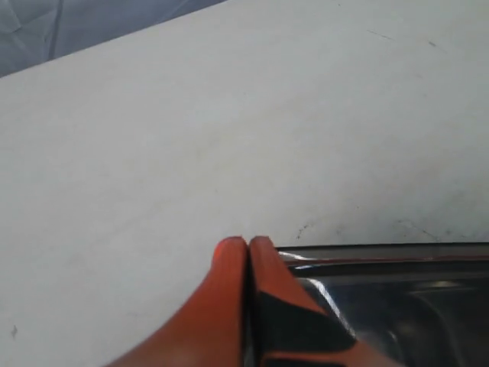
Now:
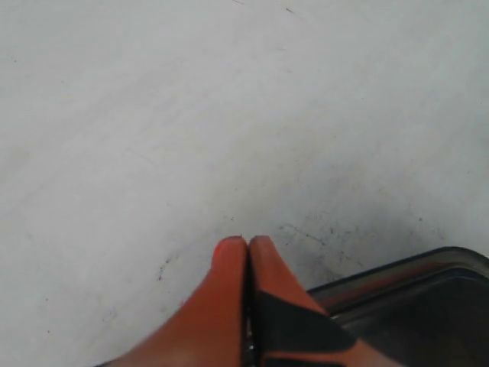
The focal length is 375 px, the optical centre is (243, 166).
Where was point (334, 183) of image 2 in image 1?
[456, 194]
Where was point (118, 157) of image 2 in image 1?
[276, 149]
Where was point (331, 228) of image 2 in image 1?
[448, 230]
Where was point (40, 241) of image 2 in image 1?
[222, 196]
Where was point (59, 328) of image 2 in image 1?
hidden
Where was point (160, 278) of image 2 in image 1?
[298, 237]
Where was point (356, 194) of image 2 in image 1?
[477, 206]
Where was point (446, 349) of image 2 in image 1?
out of view
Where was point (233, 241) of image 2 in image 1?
on the gripper
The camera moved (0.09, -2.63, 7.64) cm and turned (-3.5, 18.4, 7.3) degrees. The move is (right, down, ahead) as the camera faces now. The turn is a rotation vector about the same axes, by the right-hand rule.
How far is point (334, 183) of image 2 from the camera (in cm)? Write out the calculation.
In image 1: (456, 194)
Lens distortion: small
Corrected for the turn = (456, 194) rotated by (3.5, -18.4, -7.3) degrees = (318, 152)
Shift in y = 152 - 183 = -31 px
Pixels from centre = 152 - 166 = -14 px
Depth = (focal length * move down - pixels from centre * move ahead) / shift = (375 * (-2.63) - (-14) * 7.64) / (-31) = (-986.25 - (-106.96)) / (-31) = -879.29 / (-31) = 28.4 cm
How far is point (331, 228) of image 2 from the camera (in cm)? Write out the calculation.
In image 1: (448, 230)
Lens distortion: small
Corrected for the turn = (448, 230) rotated by (3.5, -18.4, -7.3) degrees = (314, 185)
Shift in y = 185 - 228 = -43 px
Pixels from centre = 185 - 166 = 19 px
Depth = (focal length * move down - pixels from centre * move ahead) / shift = (375 * (-2.63) - 19 * 7.64) / (-43) = (-986.25 - 145.16) / (-43) = -1131.41 / (-43) = 26.3 cm
